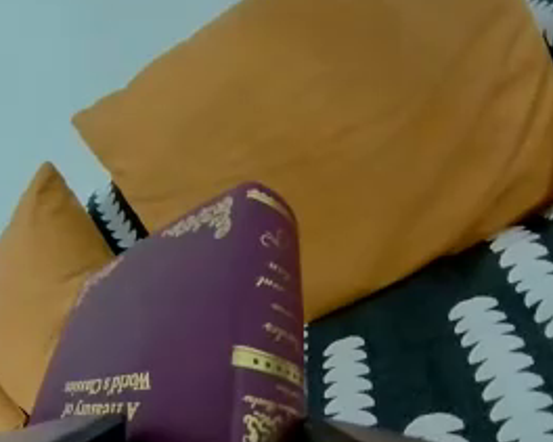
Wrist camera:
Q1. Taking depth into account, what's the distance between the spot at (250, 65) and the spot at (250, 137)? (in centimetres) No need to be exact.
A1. My estimate is 7 centimetres.

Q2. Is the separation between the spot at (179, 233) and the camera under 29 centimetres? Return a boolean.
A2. True

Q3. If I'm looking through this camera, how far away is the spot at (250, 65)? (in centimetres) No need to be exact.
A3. Maybe 29 centimetres.

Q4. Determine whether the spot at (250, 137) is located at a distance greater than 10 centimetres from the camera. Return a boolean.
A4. True

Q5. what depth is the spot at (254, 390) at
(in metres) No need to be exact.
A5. About 0.08 metres.

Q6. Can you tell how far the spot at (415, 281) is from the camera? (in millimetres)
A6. Approximately 338 millimetres.

